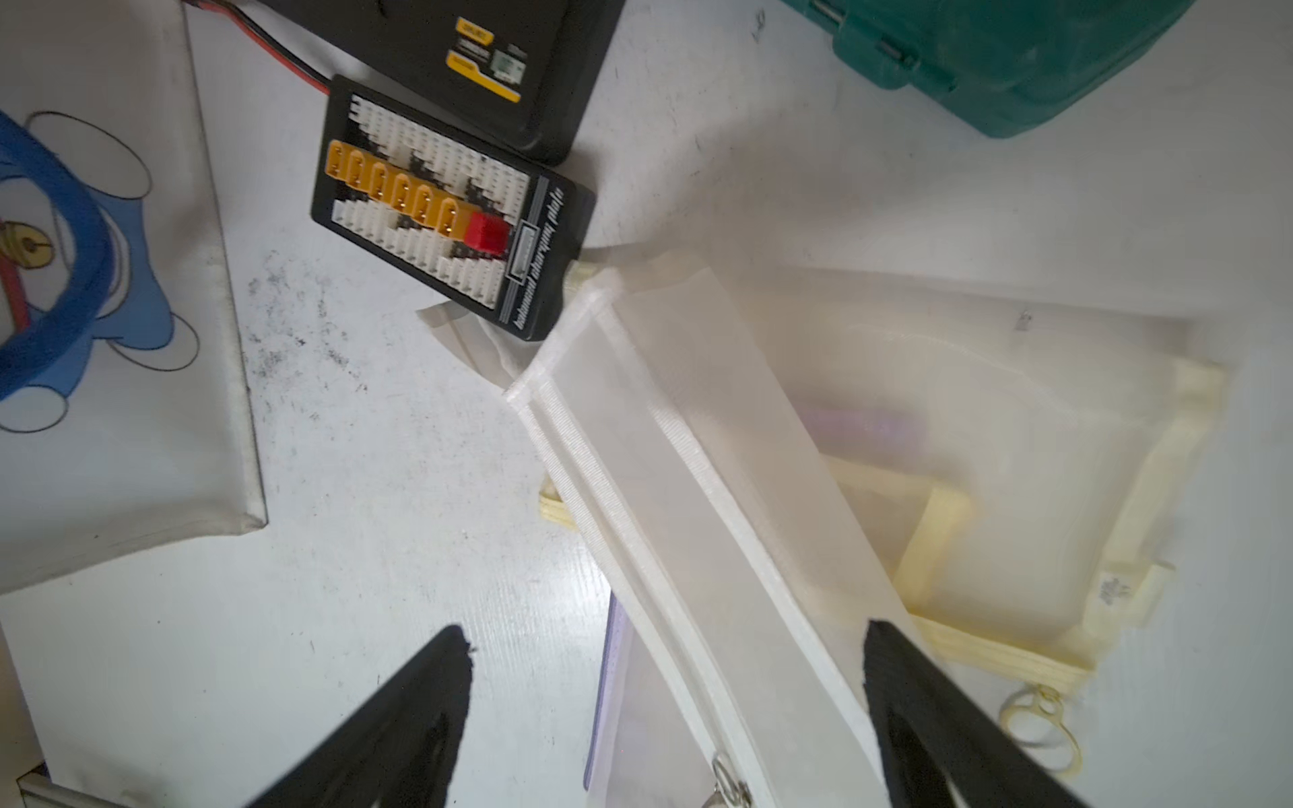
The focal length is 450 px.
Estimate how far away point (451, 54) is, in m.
0.184
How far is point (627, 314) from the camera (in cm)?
13.4
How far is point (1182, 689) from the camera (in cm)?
16.1
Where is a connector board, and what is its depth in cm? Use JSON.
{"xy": [442, 203], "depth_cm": 20.0}
